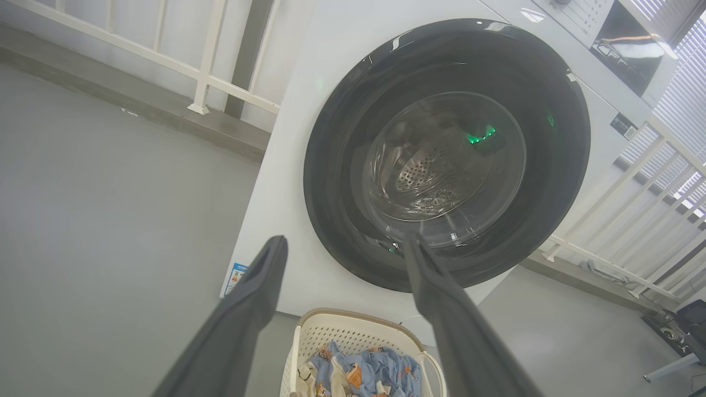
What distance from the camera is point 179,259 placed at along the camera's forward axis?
658mm

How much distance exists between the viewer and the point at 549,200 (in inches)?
19.17

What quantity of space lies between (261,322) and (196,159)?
3.790ft

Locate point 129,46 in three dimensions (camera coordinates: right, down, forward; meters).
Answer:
(-0.930, -0.692, 1.085)

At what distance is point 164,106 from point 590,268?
2.768 m

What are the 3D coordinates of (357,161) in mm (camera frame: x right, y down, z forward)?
(6, -84, 457)

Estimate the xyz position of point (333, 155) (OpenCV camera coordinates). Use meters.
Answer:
(-0.030, -0.089, 0.428)

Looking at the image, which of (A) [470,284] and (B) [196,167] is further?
(B) [196,167]

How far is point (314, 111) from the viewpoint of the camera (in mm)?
409

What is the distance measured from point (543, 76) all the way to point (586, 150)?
152 millimetres

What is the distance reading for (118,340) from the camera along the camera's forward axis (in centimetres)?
46.5

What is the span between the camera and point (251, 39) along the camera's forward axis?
1174mm

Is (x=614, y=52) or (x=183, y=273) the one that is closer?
(x=614, y=52)

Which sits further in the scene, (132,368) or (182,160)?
(182,160)

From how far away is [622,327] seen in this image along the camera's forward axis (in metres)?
1.606

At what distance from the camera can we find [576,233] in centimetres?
173.8

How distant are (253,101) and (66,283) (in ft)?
3.144

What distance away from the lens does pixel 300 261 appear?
55.7 centimetres

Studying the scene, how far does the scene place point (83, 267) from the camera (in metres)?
0.536

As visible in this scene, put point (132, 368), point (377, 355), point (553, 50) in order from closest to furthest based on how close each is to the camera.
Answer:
point (553, 50), point (132, 368), point (377, 355)

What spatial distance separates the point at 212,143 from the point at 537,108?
47.21 inches

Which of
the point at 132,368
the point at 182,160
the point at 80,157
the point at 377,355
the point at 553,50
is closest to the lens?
the point at 553,50

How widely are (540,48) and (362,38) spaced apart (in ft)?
0.794
